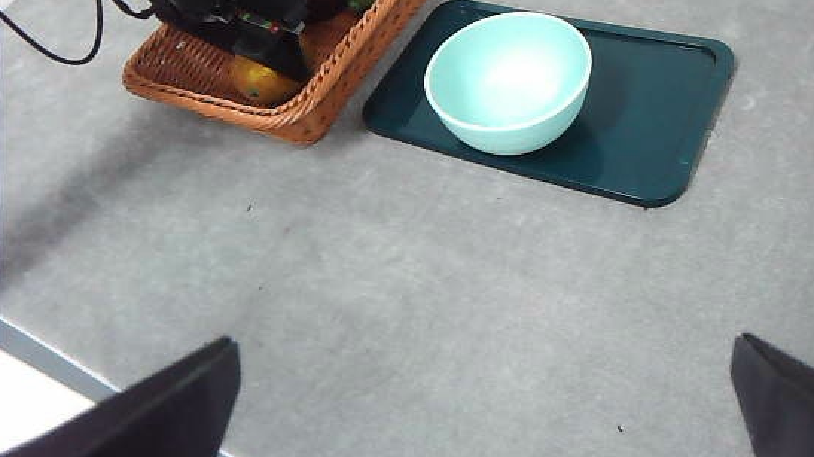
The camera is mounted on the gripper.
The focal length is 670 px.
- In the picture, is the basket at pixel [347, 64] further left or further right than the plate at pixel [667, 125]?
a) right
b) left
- b
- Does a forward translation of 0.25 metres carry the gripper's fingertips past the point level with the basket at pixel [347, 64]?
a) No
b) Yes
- a
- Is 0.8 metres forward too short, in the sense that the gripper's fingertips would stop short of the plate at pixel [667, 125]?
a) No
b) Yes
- a
